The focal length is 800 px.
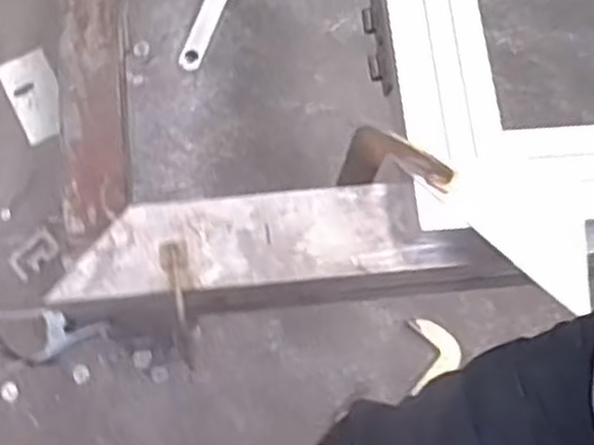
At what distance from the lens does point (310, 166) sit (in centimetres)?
155.8

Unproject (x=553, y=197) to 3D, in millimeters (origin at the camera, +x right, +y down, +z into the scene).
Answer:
(261, -28, 849)

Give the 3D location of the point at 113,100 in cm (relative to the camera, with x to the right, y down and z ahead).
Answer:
(-23.7, -15.8, 100.2)

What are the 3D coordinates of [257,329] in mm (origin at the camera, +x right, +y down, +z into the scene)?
(-74, 188, 1449)

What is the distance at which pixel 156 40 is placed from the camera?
5.234ft

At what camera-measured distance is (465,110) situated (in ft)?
2.872

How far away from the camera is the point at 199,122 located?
1540 millimetres

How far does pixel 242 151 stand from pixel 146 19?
357mm

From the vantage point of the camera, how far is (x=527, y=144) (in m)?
0.869

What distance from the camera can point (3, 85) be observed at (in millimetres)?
1543

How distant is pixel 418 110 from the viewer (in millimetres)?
870

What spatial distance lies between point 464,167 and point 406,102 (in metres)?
0.094

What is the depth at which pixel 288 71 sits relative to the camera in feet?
5.210

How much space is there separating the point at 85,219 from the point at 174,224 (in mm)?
140

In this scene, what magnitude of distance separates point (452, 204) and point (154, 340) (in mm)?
754

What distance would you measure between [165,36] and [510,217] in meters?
0.979

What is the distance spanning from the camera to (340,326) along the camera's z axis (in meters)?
1.480

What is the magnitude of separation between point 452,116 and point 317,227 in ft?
0.622
